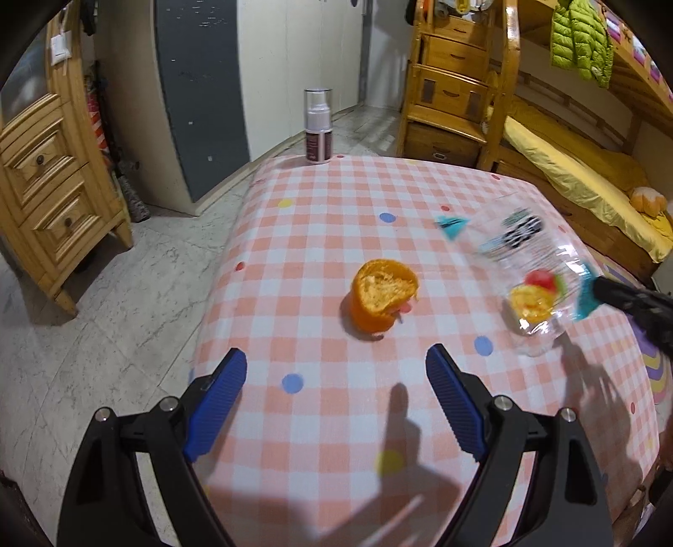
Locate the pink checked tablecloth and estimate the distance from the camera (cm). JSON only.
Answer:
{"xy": [337, 202], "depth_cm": 23.8}

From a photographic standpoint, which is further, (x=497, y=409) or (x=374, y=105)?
(x=374, y=105)

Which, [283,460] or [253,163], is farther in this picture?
[253,163]

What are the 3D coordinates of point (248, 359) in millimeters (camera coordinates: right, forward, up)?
(-50, 139, -43)

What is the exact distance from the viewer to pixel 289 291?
0.17 m

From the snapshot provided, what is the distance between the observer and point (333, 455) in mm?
107

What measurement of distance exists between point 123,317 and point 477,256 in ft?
2.99

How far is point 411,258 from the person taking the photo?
0.634 feet

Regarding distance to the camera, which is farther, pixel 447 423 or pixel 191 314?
pixel 191 314

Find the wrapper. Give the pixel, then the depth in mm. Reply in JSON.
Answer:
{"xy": [534, 278], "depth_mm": 165}

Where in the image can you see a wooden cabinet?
(46, 177)

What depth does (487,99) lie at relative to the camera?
3.208 ft

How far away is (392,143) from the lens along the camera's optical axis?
1.45m

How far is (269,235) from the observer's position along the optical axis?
20.7cm

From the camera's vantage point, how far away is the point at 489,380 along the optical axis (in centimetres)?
13.0

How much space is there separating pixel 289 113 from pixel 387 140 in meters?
0.66

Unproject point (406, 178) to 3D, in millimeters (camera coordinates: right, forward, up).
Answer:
(83, 280, 125)

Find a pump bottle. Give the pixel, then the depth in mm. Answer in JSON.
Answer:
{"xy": [319, 126], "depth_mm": 261}

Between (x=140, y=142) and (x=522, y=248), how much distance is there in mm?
1170

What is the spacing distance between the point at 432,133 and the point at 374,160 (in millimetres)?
1097

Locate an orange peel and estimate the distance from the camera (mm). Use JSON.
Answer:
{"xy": [381, 297], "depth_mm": 144}

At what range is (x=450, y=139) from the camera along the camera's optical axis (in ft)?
3.54
